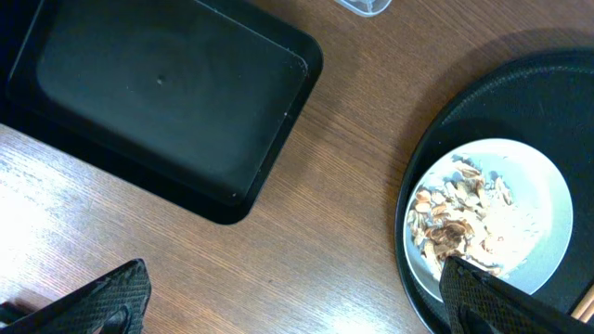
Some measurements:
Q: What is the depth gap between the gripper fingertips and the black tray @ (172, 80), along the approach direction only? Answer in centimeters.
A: Around 22.9 centimeters to go.
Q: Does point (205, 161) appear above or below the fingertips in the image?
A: Point (205, 161) appears above the fingertips in the image.
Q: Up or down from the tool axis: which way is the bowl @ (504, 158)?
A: It's down in the gripper's frame.
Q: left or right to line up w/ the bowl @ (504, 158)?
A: I'm going with right.
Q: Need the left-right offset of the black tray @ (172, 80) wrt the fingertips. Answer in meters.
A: For the black tray @ (172, 80): 0.123 meters left.
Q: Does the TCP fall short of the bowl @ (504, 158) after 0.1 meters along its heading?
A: yes
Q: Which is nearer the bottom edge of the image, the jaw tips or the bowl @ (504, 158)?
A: The jaw tips are closer to the bottom edge than the bowl @ (504, 158).
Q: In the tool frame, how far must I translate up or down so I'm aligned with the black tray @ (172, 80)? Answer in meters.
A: Move 0.021 meters up.
